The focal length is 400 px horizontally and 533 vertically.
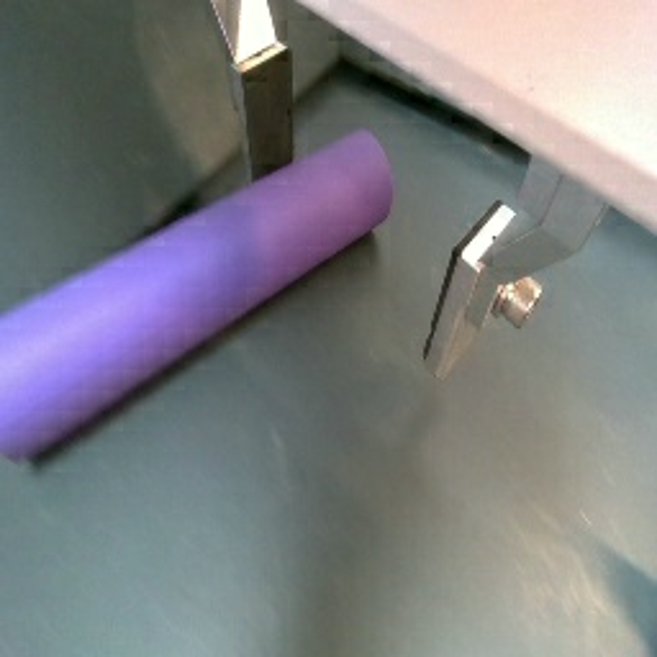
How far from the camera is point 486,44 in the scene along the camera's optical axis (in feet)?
0.205

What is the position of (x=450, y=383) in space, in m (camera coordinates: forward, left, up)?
(0.149, -0.048, -0.015)

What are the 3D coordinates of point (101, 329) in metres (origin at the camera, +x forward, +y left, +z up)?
(0.122, 0.067, 0.000)

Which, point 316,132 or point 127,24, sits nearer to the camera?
point 127,24

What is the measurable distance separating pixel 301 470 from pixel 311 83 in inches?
7.04

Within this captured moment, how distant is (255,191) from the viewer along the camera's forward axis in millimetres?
146

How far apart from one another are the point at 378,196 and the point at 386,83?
0.376 feet

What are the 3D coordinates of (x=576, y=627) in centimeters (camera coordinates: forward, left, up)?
(11.2, -7.2, -6.3)

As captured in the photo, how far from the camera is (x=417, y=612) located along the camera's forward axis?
0.369 ft

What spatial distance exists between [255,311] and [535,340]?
0.113m

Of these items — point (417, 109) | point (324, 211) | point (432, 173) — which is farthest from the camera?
point (417, 109)

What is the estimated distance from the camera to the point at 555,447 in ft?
0.455

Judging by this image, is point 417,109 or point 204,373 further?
point 417,109

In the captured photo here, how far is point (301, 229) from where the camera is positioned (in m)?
0.148

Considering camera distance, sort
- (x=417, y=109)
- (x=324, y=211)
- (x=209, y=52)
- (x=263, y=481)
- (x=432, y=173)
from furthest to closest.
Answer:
(x=417, y=109), (x=432, y=173), (x=209, y=52), (x=324, y=211), (x=263, y=481)

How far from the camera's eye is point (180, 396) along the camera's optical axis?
0.141 meters

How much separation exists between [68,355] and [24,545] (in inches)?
1.70

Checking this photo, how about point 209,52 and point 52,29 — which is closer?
point 52,29

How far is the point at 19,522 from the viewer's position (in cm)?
11.9

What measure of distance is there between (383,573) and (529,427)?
67 mm

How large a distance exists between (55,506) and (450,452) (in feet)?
0.414

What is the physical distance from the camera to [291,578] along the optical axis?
4.54 inches

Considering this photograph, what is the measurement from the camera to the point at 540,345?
0.523 ft
